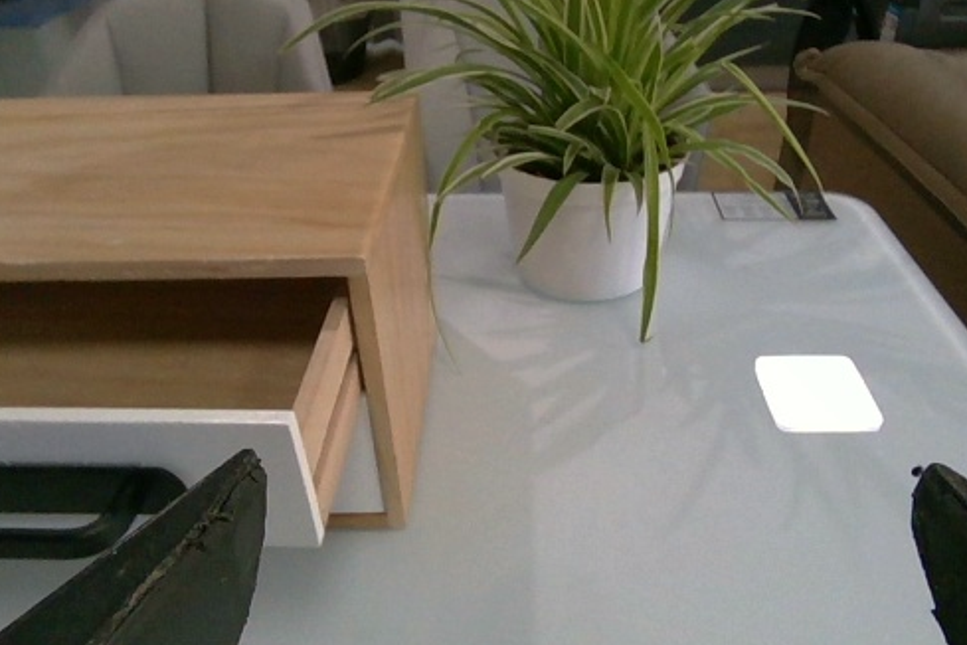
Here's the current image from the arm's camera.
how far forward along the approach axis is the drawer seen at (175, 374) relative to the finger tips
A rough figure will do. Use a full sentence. The along-axis distance from the fingertips to the drawer seen at (175, 374) works out to 12 in.
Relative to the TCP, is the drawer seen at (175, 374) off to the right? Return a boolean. False
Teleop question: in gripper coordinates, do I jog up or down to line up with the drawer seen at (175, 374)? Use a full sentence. In the end effector's frame, the vertical direction toward the drawer seen at (175, 374) is down.
